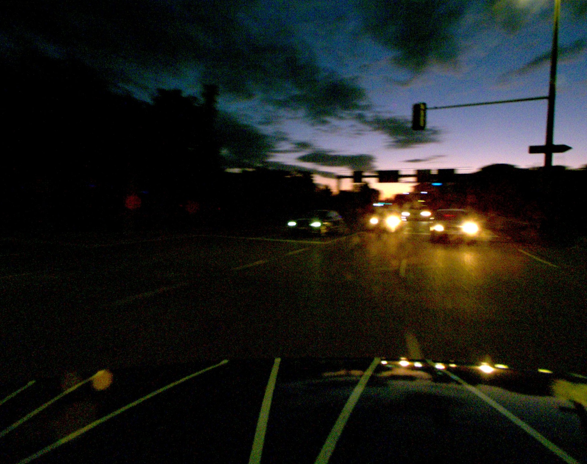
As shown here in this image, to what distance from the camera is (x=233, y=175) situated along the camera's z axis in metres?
36.0

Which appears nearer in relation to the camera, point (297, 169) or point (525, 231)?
point (525, 231)

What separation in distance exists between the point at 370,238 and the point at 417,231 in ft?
22.6

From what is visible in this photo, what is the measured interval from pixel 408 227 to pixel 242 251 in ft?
59.3

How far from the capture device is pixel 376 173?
5360cm

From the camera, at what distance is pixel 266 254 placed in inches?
417

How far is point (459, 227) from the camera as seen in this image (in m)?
13.2

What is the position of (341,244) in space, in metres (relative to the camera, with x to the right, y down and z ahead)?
(2.21, 0.55, 13.53)

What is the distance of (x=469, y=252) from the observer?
11.5 metres

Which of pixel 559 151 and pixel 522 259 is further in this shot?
pixel 559 151

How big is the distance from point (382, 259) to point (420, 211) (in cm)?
2736

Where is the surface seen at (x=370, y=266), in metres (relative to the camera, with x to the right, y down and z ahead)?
(2.20, 0.98, 8.60)

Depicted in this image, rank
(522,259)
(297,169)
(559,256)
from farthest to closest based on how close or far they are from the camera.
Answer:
(297,169) > (559,256) > (522,259)

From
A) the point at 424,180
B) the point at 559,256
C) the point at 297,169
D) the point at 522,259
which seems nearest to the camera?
the point at 522,259

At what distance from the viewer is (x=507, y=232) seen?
18.0 m

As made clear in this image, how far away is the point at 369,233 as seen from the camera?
18866 mm

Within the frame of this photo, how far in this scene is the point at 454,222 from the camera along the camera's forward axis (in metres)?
13.5

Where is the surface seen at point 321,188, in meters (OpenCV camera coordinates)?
(4.72, -7.25, 48.97)

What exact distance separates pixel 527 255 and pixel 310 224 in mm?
8688

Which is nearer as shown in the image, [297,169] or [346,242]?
[346,242]

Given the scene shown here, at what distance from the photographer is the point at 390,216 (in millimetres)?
19764

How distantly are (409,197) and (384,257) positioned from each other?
33.3 meters

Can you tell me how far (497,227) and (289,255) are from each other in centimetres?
1784
